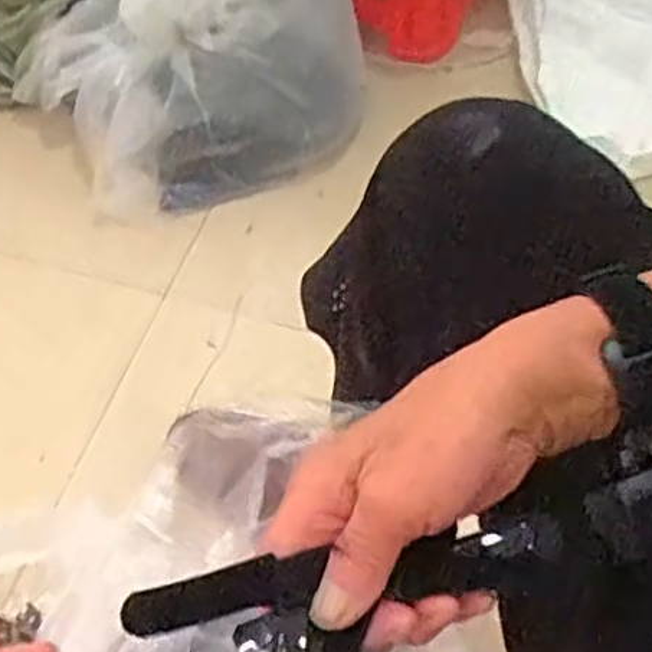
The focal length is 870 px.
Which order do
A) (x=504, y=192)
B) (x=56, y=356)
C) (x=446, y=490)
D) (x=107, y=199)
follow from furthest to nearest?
(x=107, y=199) > (x=56, y=356) > (x=504, y=192) > (x=446, y=490)

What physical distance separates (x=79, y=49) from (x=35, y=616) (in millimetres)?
653

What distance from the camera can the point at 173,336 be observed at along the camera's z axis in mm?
951

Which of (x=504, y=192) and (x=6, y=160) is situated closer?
(x=504, y=192)

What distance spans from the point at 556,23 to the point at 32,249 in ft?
2.631

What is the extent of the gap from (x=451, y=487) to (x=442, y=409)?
0.087ft

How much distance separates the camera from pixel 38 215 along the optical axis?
1058 mm

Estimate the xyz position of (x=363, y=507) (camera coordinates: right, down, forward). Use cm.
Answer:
(1.3, 6.2, 30.5)

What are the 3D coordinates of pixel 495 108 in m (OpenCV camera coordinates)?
(0.087, -0.111, 0.440)

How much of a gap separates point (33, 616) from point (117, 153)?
1.674 ft

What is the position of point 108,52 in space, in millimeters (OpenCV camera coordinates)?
(-266, -334, 1039)

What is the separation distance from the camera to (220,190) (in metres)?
1.071

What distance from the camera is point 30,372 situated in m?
0.918

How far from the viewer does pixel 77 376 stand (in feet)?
3.068

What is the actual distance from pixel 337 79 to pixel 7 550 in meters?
0.690

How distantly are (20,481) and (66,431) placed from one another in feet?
0.224

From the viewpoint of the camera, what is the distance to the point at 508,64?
1257 millimetres

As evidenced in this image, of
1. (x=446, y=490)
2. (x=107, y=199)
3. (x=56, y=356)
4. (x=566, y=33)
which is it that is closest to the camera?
(x=446, y=490)

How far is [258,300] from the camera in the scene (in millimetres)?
960

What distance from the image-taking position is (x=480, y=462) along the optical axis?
12.19 inches

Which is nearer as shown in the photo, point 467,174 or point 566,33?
point 467,174

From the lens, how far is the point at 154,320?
3.129 ft

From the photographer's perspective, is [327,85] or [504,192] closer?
[504,192]
